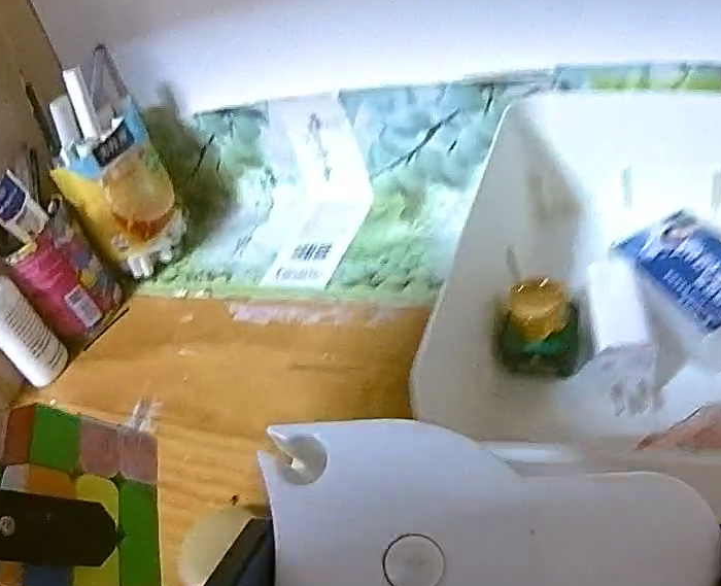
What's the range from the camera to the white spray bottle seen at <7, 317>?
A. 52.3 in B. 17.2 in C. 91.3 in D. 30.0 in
B
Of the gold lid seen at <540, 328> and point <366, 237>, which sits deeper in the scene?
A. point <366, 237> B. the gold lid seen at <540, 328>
A
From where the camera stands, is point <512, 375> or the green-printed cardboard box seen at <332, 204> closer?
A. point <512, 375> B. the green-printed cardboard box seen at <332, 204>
A
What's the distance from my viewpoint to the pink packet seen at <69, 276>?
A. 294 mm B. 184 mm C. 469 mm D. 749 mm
C
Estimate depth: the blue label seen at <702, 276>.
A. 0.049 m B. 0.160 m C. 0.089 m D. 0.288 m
D
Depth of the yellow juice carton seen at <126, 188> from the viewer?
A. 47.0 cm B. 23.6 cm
A
